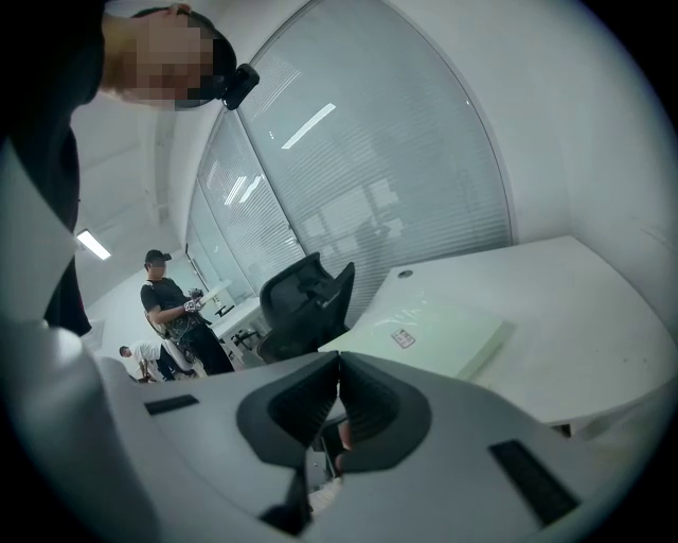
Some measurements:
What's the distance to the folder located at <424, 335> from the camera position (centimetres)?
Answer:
Roughly 27.0 centimetres.
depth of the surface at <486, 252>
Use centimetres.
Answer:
Roughly 47.3 centimetres.
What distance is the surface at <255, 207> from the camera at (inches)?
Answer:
Roughly 40.8 inches.
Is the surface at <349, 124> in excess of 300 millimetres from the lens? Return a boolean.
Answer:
True
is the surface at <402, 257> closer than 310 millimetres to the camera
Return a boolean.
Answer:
False
